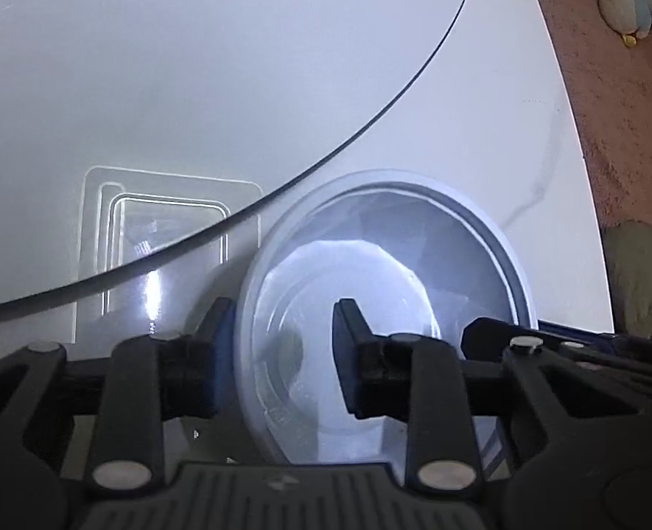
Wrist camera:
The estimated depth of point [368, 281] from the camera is 21.2 centimetres.
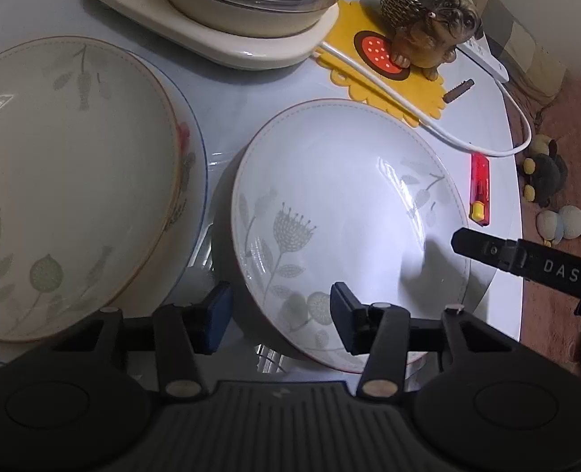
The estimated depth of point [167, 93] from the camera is 16.2 centimetres.
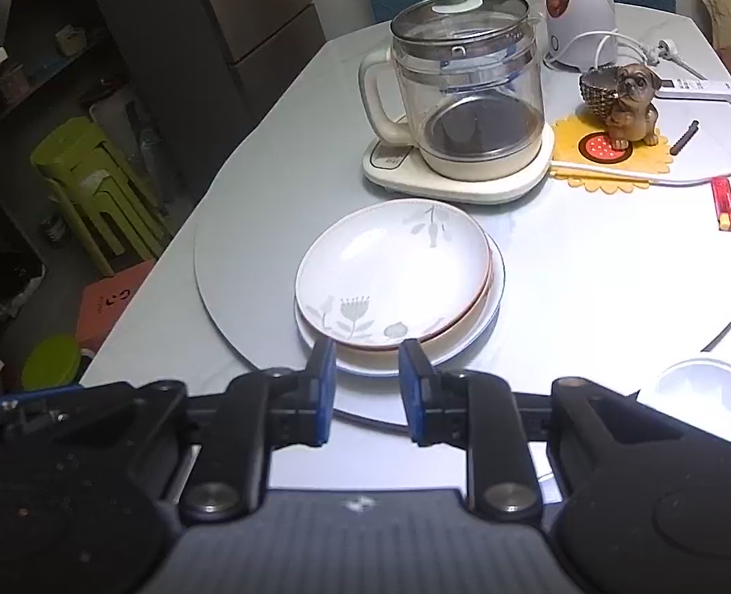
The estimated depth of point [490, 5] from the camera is 44.8 centimetres.
